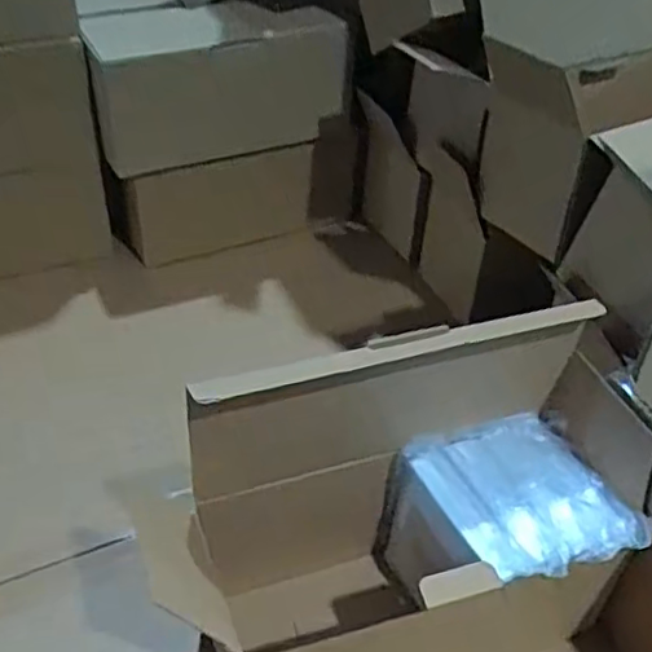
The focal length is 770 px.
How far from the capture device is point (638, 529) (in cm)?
38.0

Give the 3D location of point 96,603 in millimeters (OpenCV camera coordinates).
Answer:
(-135, 163, 443)

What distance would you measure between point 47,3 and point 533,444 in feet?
1.51

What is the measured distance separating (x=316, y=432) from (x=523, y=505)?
116 mm

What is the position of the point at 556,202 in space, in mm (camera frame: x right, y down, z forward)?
(155, -82, 520)

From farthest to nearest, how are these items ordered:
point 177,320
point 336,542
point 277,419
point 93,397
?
point 177,320, point 93,397, point 336,542, point 277,419

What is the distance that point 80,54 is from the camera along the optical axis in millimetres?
603

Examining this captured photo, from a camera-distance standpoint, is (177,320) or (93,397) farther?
(177,320)

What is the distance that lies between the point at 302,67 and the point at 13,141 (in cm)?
24.0

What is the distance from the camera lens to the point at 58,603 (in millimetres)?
442

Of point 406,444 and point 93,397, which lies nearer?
point 406,444

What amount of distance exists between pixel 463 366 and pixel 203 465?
13.7 centimetres

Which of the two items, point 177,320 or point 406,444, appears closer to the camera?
point 406,444

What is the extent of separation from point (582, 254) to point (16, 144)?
41.7 centimetres

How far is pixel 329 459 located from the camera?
405 millimetres

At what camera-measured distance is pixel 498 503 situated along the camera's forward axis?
40.1cm

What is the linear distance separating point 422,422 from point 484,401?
3.7 centimetres

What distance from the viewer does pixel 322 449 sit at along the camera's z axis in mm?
394

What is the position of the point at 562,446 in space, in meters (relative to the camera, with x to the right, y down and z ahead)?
(0.130, 0.067, 0.422)

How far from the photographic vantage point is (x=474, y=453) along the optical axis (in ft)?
1.40

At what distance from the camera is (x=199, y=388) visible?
0.32 meters

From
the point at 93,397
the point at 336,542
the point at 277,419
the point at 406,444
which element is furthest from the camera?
the point at 93,397

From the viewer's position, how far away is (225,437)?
35.8 cm
